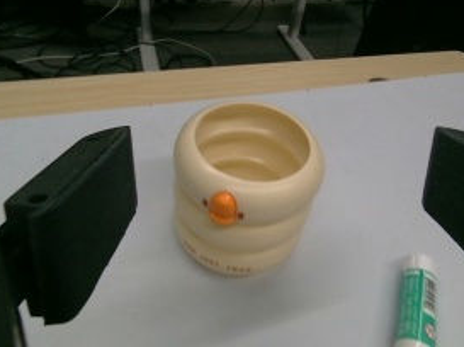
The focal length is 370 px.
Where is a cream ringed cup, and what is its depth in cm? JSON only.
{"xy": [248, 186], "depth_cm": 21.7}
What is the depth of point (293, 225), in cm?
24.9
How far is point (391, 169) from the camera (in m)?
0.392
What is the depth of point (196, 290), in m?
0.267
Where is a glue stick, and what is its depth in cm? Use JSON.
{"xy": [417, 300], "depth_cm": 26.1}
